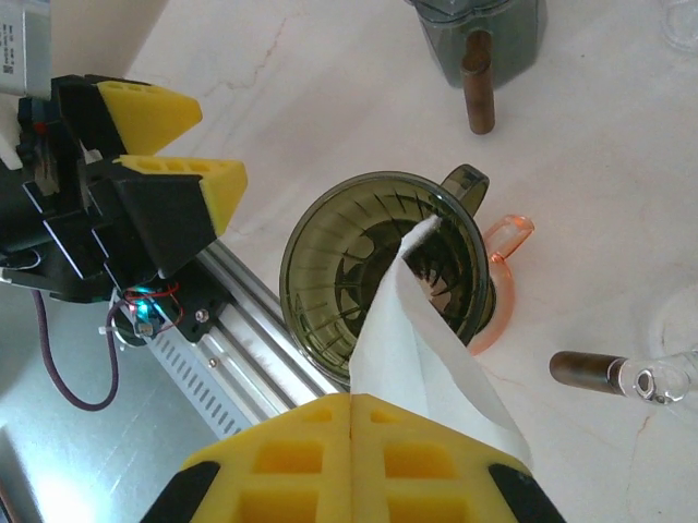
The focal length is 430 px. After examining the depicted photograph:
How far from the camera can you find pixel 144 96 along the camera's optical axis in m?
0.277

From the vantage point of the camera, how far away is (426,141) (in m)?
0.376

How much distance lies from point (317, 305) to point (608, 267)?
216 millimetres

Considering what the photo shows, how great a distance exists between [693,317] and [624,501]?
13.2 centimetres

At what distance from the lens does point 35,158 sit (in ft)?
0.666

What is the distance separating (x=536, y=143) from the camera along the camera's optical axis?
13.30 inches

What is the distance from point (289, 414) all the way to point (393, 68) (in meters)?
0.386

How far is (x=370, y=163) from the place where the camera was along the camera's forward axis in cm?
39.7

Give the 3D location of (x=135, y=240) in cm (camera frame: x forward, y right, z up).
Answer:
(20.5, -10.1, 1.0)

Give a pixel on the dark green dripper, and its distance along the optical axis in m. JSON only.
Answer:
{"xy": [371, 272], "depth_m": 0.260}

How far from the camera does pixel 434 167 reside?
1.216 feet

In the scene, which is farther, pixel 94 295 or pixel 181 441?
pixel 181 441

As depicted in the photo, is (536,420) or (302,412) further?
(536,420)

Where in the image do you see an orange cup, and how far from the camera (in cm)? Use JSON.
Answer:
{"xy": [507, 245], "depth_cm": 29.3}

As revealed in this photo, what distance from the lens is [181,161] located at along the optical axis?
0.697 feet

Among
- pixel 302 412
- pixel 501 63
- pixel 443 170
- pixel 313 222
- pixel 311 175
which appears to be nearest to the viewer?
pixel 302 412

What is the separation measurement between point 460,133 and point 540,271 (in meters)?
0.133

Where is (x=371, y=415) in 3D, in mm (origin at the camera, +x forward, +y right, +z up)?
(80, 5, -29)

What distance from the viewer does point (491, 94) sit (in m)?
0.295
